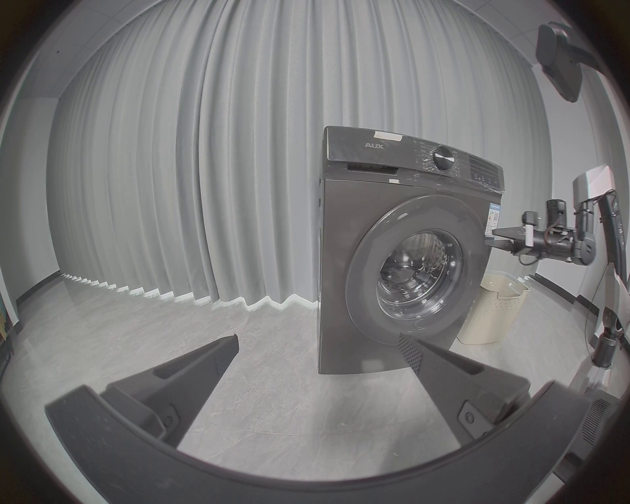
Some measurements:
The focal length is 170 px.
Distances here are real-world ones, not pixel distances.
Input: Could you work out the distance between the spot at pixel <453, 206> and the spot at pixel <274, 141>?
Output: About 32.1 inches, straight-line.
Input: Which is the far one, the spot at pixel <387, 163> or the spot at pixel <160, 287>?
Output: The spot at pixel <160, 287>, by depth.
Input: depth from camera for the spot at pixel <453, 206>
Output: Roughly 14.8 inches from the viewpoint.
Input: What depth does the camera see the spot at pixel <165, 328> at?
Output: Looks like 29.8 inches.
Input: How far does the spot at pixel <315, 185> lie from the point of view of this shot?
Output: I'd estimate 32.6 inches.
